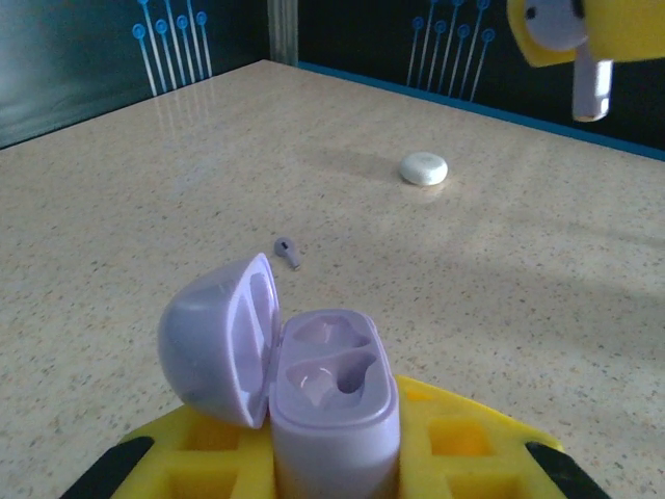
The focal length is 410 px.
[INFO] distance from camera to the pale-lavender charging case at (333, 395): 2.7in
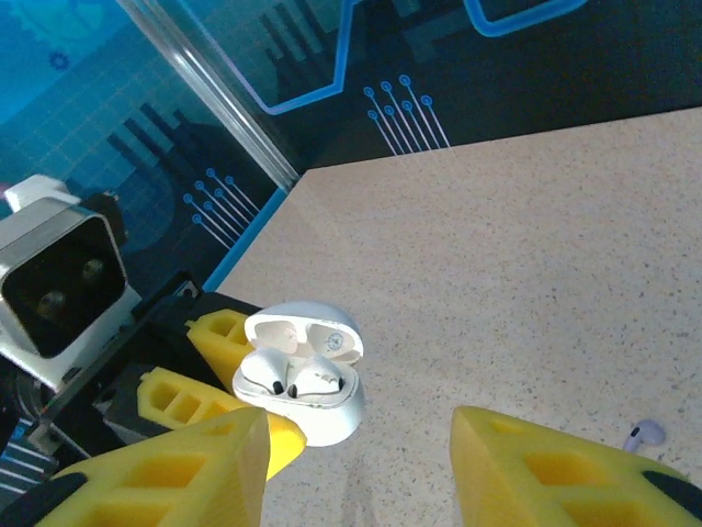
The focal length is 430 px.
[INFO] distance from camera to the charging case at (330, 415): 5.7in
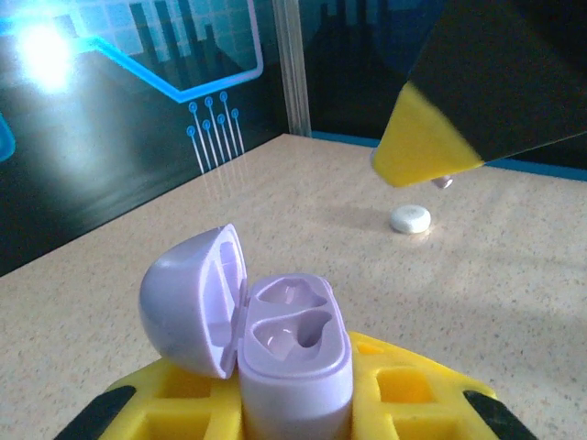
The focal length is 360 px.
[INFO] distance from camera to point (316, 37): 28.9in
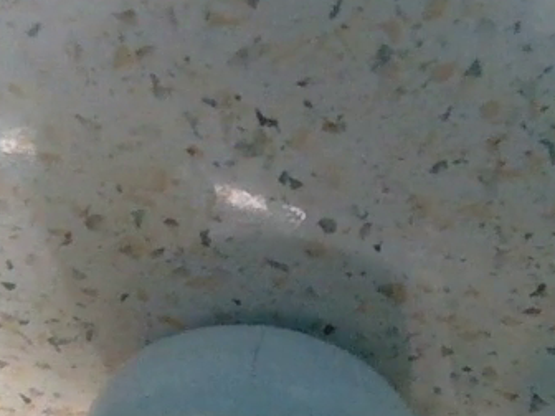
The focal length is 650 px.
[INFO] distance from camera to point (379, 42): 2.7in
